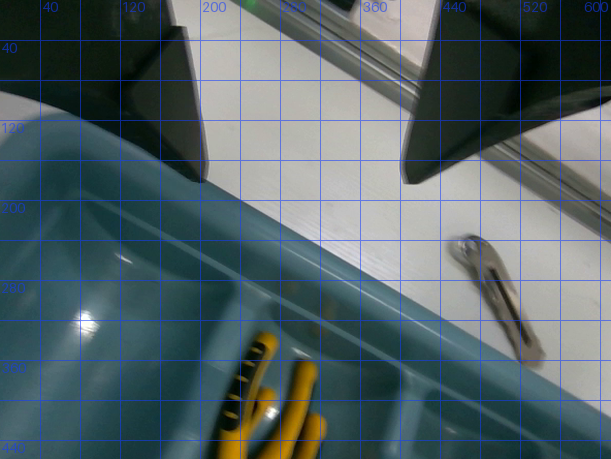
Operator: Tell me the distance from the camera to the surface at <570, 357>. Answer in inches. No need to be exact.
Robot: 15 in
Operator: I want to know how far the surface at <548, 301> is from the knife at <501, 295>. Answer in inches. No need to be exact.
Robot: 3 in
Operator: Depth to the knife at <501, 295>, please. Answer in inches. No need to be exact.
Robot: 14 in
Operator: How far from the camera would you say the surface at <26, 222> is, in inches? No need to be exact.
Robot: 7 in
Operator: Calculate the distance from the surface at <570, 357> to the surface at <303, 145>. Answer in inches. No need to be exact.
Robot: 13 in
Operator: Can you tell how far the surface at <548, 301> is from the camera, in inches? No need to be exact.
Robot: 16 in
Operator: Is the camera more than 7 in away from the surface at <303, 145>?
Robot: yes
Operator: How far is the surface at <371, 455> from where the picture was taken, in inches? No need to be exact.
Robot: 10 in
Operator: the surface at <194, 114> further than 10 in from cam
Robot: no
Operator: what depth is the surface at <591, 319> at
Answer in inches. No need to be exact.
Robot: 16 in
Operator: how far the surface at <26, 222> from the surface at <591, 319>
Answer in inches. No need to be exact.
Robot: 19 in
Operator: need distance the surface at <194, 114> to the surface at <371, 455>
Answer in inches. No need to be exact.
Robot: 9 in
